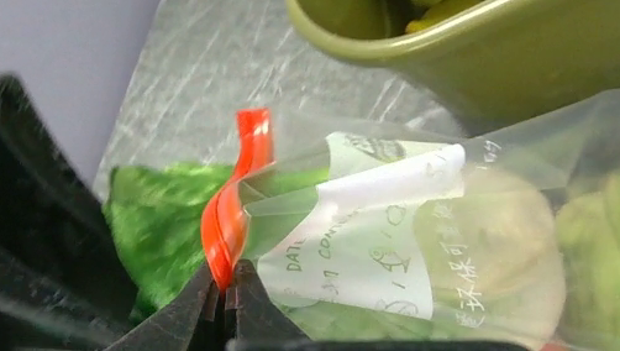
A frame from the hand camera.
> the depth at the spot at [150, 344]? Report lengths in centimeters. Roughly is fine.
~8 centimeters
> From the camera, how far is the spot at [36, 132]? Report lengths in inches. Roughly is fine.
~7 inches
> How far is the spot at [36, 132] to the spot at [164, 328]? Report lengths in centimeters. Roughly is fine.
~11 centimeters
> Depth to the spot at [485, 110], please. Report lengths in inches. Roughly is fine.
~13 inches
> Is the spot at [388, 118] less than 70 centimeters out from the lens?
yes
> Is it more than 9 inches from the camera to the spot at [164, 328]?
no
